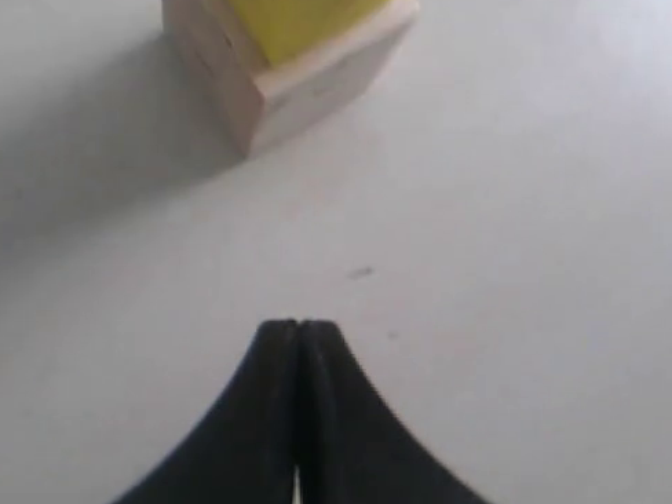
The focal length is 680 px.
What is the distance between the camera and pixel (x=511, y=380)? Use cm. About 34.4 centimeters.
what depth is pixel (x=251, y=170) at
Use cm. About 33.1 centimeters.
What depth does the camera see pixel (x=383, y=466) at? Use cm. About 7.7 centimeters.
How far back from the lens is pixel (x=168, y=156)? Use cm. About 32.3 centimeters.
Distance from pixel (x=251, y=170) to pixel (x=512, y=317)? Use cm. About 15.0 centimeters.
Distance of pixel (x=383, y=466) relative to pixel (x=406, y=360)? Use cm. About 26.0 centimeters.
distance from camera to pixel (x=512, y=317)? Use cm. About 35.0 centimeters.
